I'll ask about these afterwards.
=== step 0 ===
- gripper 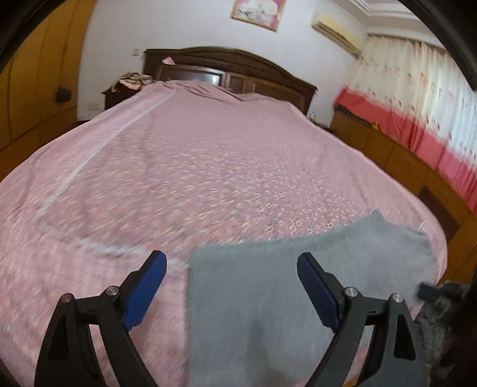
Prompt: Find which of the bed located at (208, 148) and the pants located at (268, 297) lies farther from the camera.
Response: bed

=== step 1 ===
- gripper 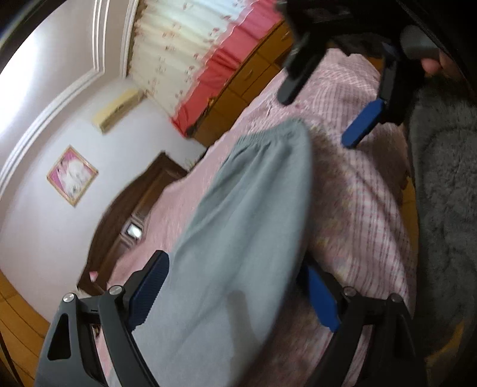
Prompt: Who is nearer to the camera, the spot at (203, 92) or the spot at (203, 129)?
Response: spot at (203, 92)

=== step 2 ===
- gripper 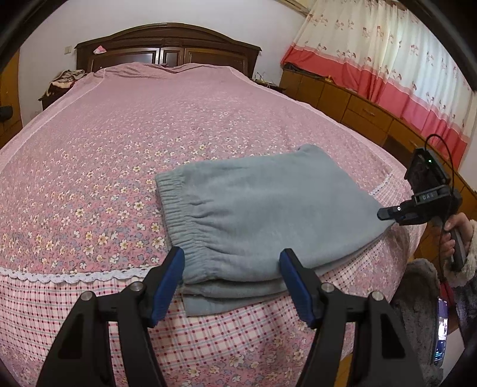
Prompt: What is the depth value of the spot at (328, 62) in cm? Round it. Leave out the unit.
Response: 177

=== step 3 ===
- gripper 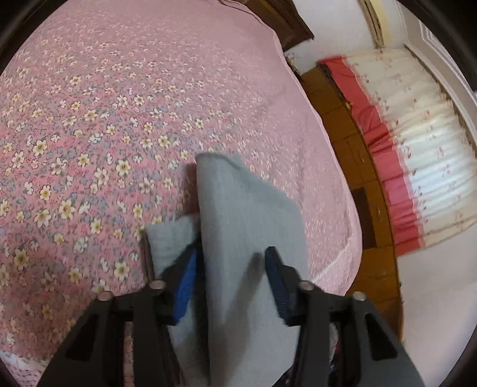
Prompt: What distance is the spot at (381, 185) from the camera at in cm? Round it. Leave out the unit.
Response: 155

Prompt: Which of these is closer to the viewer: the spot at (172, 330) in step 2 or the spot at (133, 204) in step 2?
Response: spot at (172, 330) in step 2

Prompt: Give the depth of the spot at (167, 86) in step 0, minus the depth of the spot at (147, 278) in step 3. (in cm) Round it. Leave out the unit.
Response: 138

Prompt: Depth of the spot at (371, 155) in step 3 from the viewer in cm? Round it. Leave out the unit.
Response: 160

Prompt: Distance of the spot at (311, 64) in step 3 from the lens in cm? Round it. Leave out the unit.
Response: 210

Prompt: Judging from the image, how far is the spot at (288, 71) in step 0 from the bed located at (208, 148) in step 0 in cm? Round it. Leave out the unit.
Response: 263

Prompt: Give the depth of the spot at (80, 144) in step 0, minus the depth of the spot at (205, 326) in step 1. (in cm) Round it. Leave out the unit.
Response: 24

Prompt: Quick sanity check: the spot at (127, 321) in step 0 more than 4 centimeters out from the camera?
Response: Yes.

